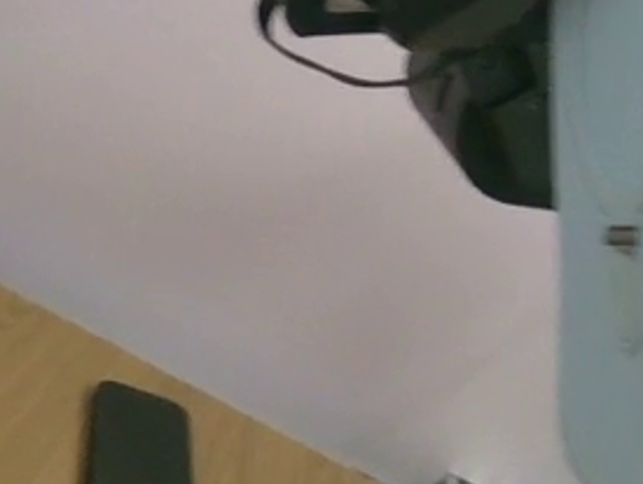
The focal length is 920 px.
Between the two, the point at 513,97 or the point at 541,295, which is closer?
the point at 513,97

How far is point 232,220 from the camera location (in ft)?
2.52

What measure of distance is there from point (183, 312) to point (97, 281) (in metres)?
0.08

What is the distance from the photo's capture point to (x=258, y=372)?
81.5 cm

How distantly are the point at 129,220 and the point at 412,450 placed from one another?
0.33m

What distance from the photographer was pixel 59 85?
0.74 meters

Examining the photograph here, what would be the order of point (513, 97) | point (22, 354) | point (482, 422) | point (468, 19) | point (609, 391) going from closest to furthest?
point (609, 391)
point (468, 19)
point (513, 97)
point (22, 354)
point (482, 422)

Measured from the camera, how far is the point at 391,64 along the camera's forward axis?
71.7 centimetres

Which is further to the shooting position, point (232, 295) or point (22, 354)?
point (232, 295)

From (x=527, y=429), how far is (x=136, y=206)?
0.40m

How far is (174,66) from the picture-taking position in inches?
28.78

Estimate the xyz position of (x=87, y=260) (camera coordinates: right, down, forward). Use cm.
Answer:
(-20.3, 1.7, 79.0)

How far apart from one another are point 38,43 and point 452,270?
15.03 inches

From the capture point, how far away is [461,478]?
845mm

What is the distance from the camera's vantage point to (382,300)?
30.91 inches

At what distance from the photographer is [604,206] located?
14.2 centimetres

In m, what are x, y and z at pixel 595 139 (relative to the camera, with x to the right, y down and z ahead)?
(0.043, -0.016, 0.146)

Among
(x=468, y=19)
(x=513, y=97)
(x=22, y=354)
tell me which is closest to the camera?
(x=468, y=19)

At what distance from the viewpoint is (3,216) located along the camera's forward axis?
782 mm

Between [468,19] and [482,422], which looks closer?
[468,19]

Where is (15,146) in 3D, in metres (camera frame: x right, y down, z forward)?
(-0.255, -0.079, 0.761)

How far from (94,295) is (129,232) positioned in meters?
0.07

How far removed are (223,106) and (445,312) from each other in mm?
253
